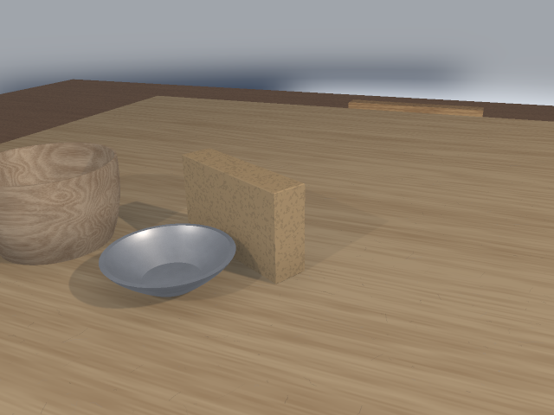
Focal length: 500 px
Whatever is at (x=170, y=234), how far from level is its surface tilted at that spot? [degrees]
47
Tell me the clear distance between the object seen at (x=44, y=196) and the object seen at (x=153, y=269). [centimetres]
4
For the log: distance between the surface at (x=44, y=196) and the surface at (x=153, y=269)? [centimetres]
12
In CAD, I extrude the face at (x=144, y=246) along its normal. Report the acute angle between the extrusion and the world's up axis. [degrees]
43
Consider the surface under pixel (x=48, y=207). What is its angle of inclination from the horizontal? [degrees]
87
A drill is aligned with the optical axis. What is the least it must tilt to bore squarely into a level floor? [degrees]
67
